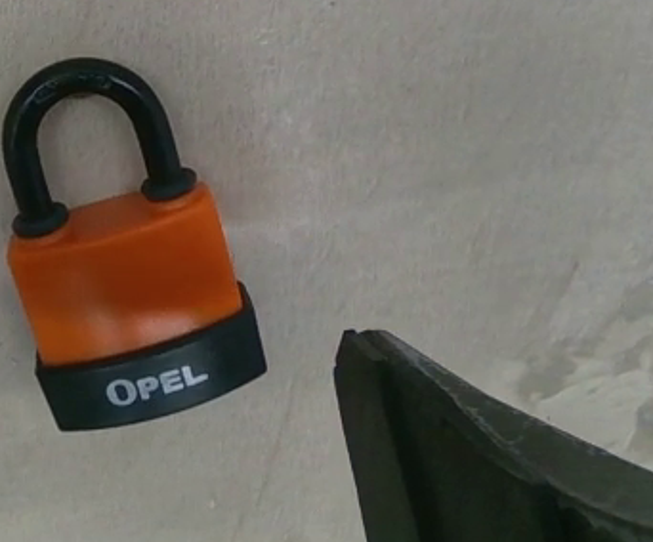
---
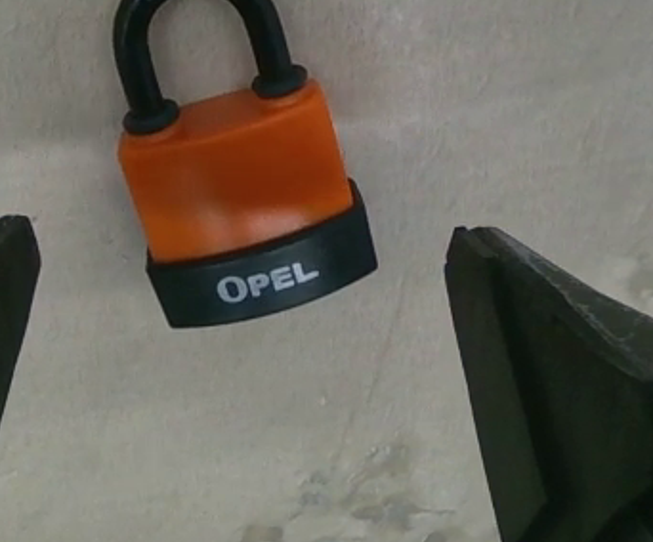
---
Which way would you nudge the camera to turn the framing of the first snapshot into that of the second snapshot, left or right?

Left

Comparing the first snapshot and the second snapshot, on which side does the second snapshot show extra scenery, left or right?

Left

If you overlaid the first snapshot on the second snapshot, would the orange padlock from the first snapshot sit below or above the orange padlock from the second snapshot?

Below

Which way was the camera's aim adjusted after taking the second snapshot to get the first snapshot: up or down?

Up

